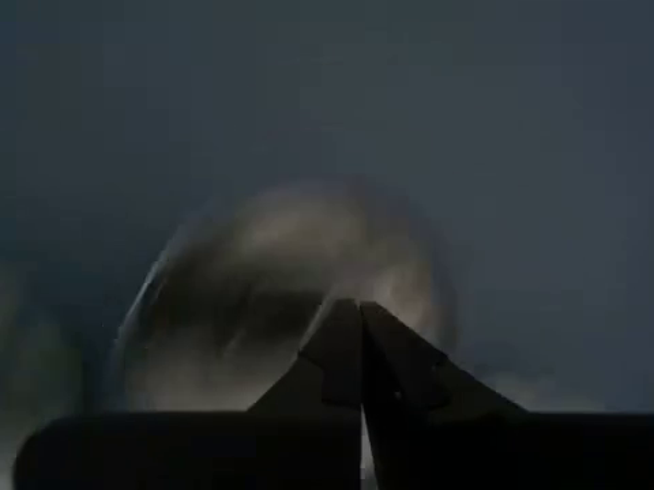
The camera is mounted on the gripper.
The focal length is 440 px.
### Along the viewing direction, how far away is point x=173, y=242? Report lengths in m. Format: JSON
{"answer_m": 0.135}

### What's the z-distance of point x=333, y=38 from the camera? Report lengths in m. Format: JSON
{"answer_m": 0.146}

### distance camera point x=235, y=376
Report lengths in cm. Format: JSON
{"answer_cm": 14.0}

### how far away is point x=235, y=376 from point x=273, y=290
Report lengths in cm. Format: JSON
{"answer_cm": 3.0}

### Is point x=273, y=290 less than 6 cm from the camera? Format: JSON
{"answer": false}

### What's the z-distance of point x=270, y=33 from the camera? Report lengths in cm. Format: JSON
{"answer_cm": 14.0}

